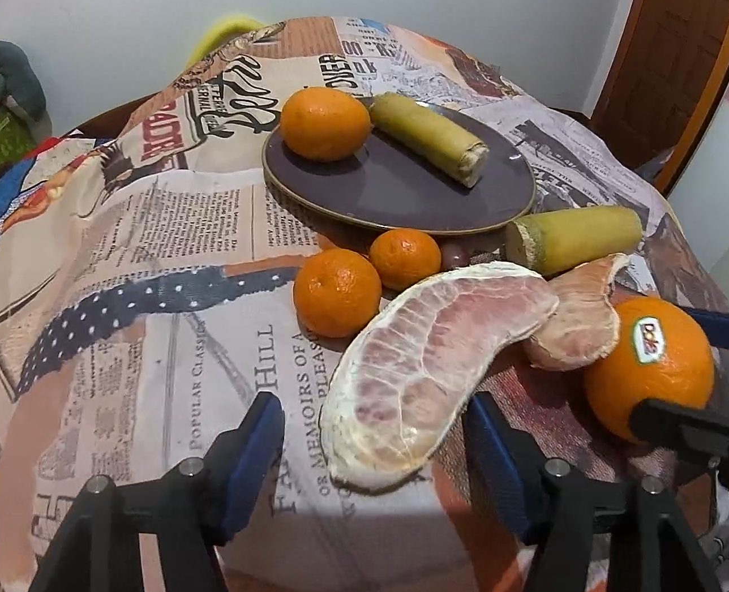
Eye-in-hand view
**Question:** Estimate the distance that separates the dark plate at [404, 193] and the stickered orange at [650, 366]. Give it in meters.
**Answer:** 0.174

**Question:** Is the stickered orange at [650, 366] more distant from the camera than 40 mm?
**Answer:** yes

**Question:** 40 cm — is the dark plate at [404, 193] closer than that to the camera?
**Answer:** yes

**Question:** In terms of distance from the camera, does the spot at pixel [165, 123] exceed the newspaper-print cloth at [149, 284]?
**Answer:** yes

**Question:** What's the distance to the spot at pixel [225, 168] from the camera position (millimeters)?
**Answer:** 224

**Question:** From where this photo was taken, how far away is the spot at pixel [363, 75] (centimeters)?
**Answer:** 41.2

